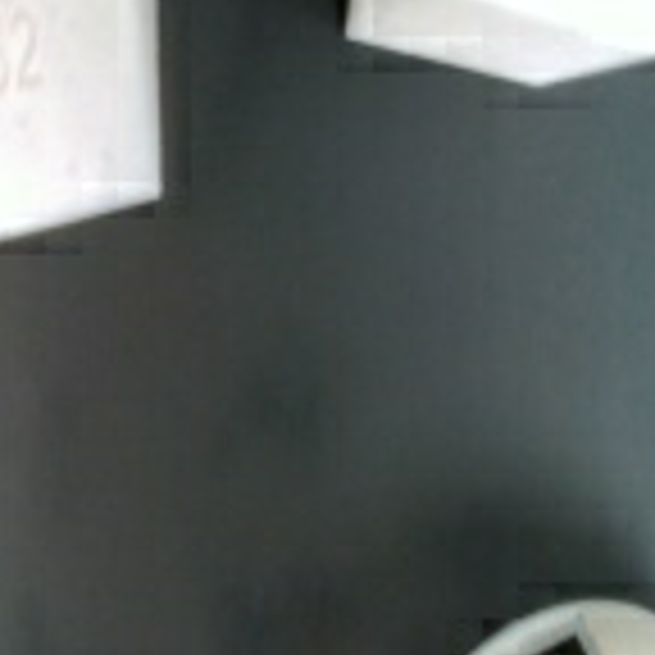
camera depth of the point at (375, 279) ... 13.5 cm
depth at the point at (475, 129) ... 13.3 cm
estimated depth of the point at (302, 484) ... 14.1 cm
